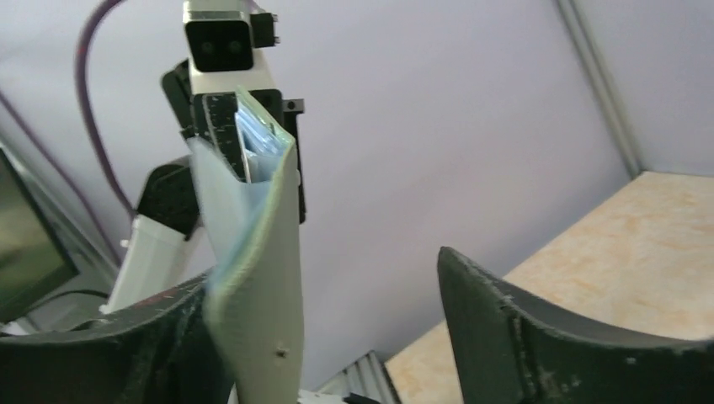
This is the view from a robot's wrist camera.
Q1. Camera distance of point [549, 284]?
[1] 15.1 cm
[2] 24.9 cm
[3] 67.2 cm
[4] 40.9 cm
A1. [3]

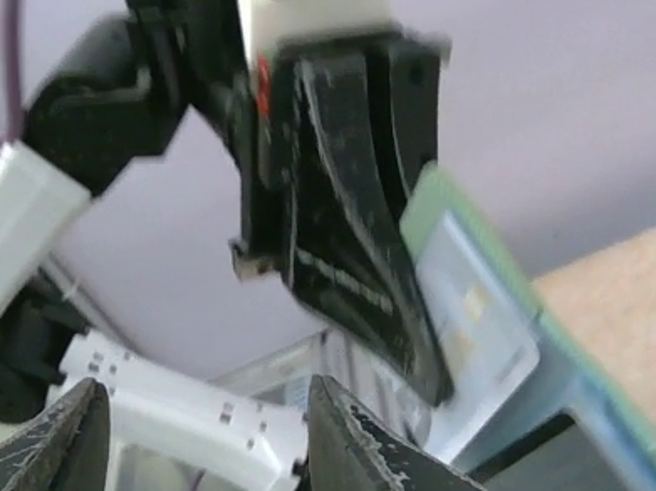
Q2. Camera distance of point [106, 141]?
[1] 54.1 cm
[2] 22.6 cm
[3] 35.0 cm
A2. [3]

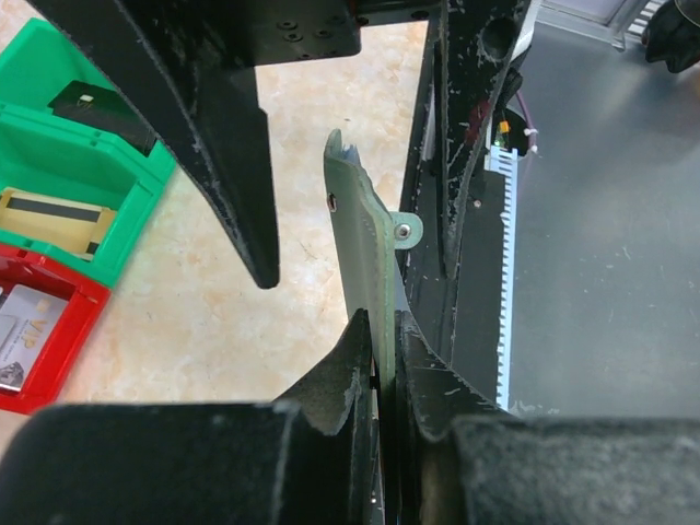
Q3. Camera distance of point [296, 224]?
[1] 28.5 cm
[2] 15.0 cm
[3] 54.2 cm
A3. [3]

